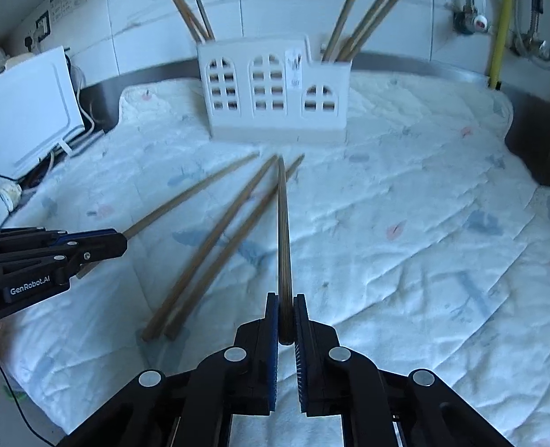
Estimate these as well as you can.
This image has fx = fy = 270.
1. Judge whether the surface at (228, 393) lies more than 1 inch away from the camera.
Yes
2. Judge whether the surface at (193, 109) lies more than 10 inches away from the camera.
Yes
3. Judge whether the surface at (494, 159) lies more than 5.1 inches away from the camera.
Yes
4. Judge whether the surface at (102, 239) lies more than 3 inches away from the camera.
Yes
